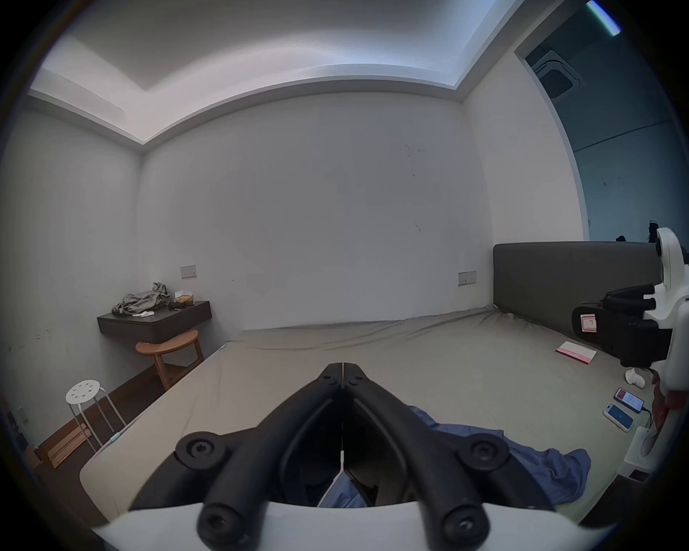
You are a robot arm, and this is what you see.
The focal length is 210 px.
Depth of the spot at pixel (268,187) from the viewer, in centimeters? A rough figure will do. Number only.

133

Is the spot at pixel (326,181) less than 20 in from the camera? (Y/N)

N

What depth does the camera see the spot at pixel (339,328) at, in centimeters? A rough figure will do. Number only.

134

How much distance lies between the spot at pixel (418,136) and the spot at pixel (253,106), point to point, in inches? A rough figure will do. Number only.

55

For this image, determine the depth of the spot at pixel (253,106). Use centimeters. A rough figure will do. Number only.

125

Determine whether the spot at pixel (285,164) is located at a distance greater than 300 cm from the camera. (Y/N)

N

